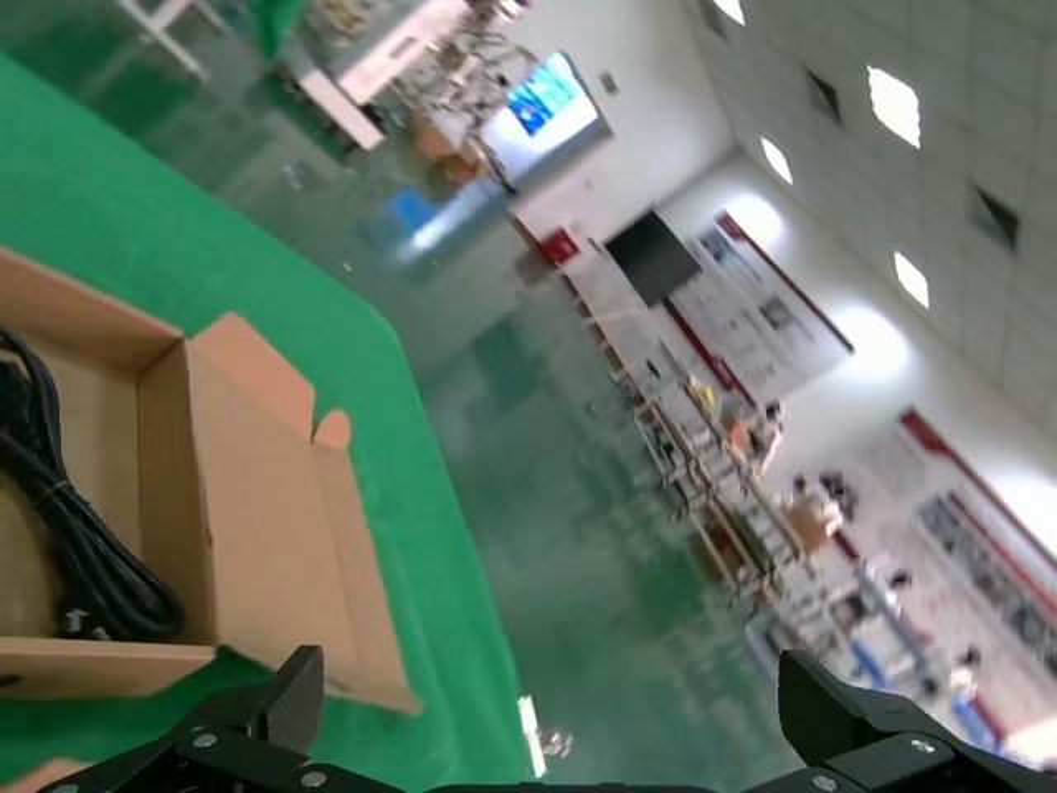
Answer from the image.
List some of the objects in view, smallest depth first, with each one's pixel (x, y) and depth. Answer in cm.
black power cable: [109, 593], 32.7 cm
open cardboard box: [203, 455], 41.6 cm
white wall poster: [981, 580], 395.8 cm
brown cardboard box: [811, 531], 430.2 cm
wall-mounted screen: [554, 86], 535.6 cm
white wall poster: [758, 332], 536.3 cm
brown cardboard box: [464, 164], 550.6 cm
wall-mounted screen: [649, 255], 580.2 cm
red box: [557, 248], 616.1 cm

